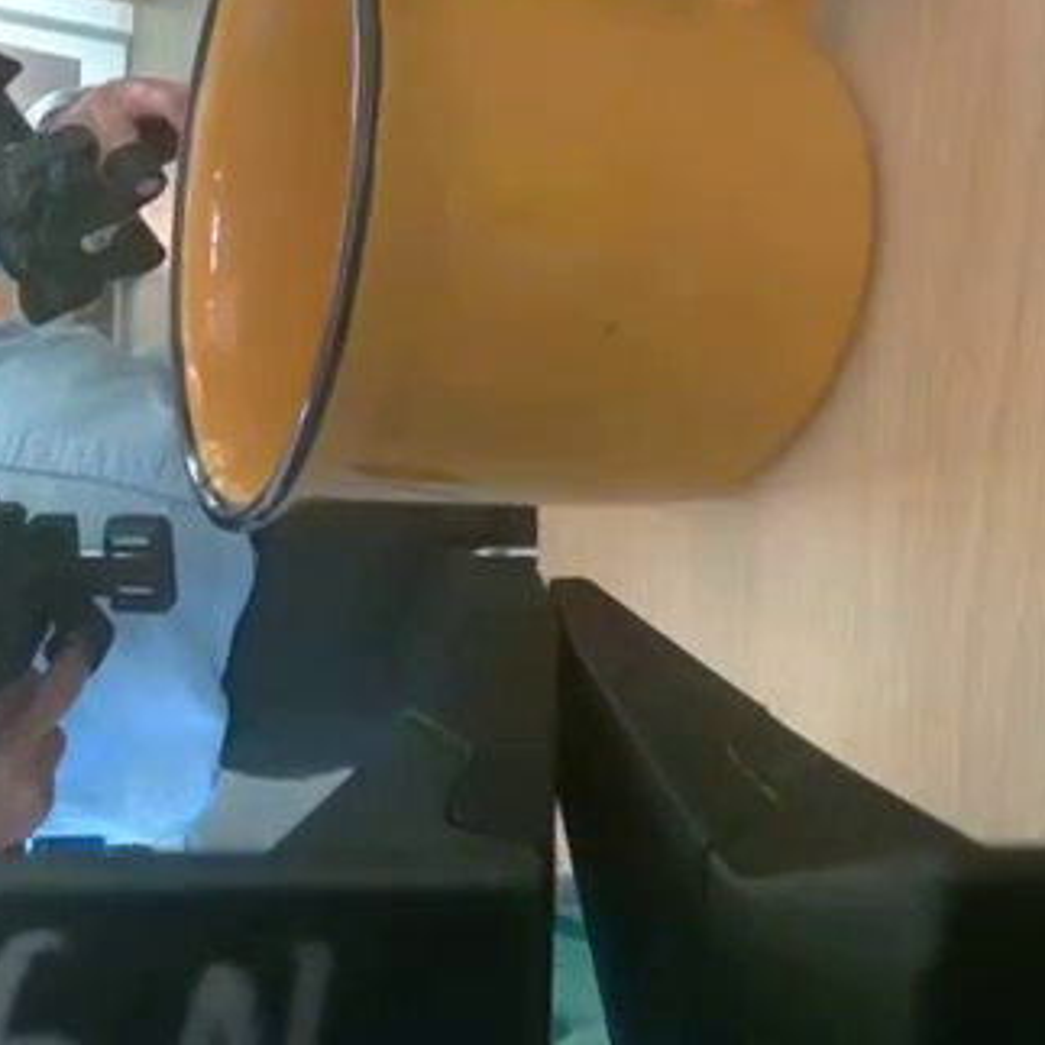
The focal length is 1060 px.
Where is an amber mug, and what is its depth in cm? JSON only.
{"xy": [519, 247], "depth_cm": 14.0}
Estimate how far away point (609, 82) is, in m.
0.150
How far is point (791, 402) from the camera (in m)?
0.178
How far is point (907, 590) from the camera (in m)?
0.166
